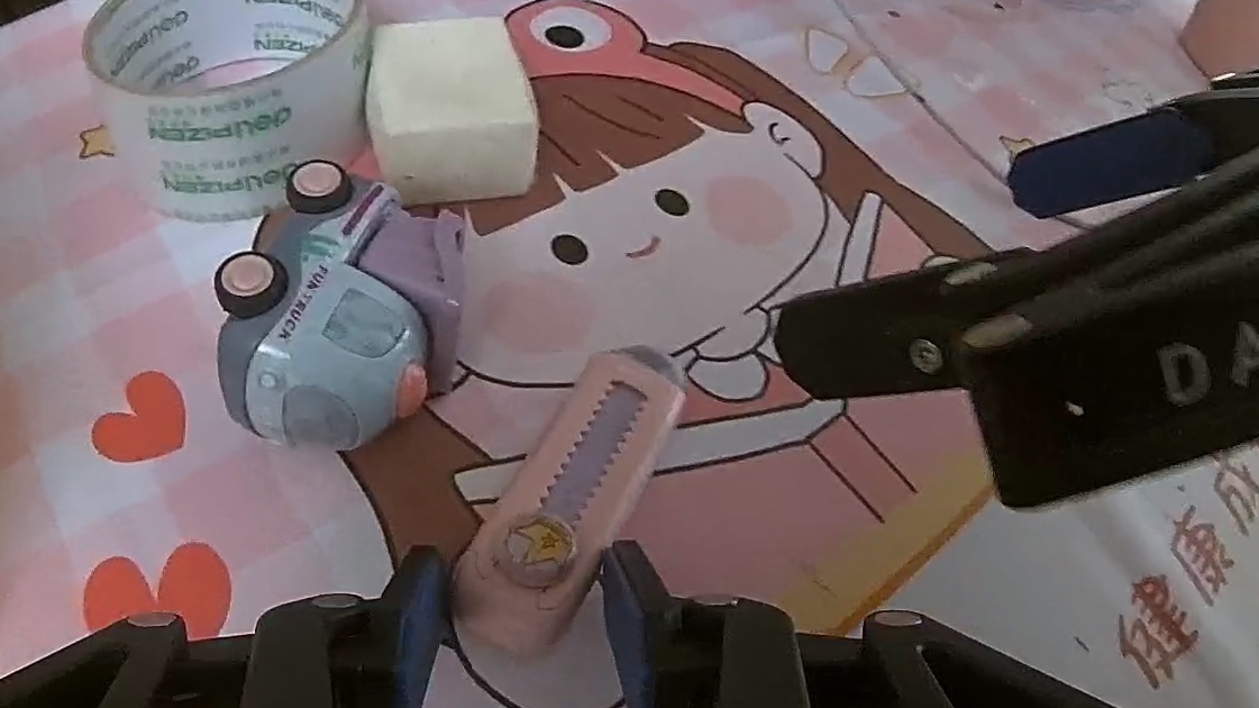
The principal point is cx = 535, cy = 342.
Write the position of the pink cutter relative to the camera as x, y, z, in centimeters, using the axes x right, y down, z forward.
[0.8, 2.6, 15.1]
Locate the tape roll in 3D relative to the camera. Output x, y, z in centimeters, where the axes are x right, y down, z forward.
[-7.4, -6.6, 19.0]
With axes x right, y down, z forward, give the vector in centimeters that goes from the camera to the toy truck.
[-3.7, -0.4, 15.8]
